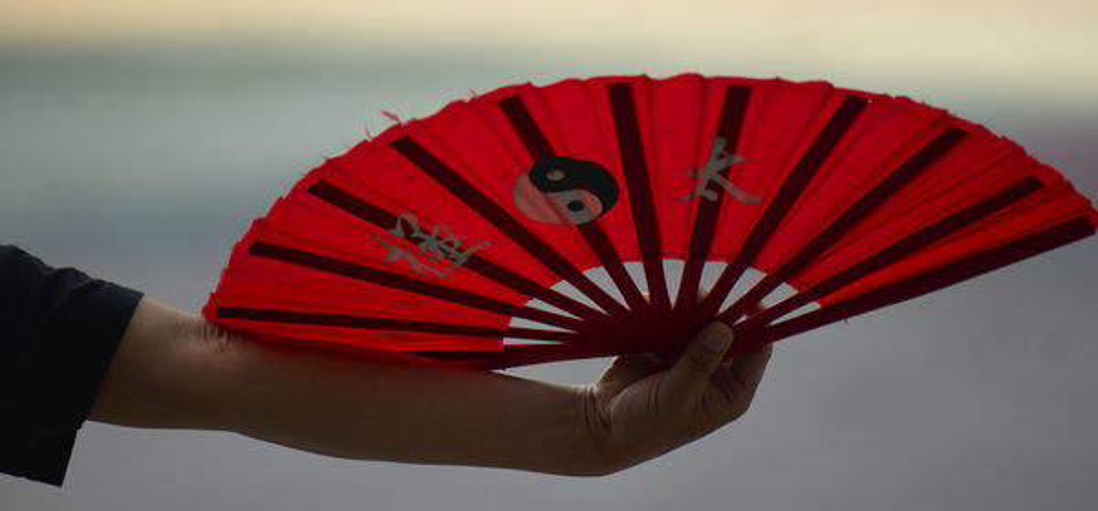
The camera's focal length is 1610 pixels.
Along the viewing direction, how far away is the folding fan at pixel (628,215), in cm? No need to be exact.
111
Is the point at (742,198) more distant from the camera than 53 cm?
Yes.
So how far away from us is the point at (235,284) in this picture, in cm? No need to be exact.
112
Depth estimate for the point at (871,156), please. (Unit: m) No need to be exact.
1.07
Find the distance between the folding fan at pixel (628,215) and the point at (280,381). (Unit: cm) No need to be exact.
27
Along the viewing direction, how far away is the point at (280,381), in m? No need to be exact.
1.13
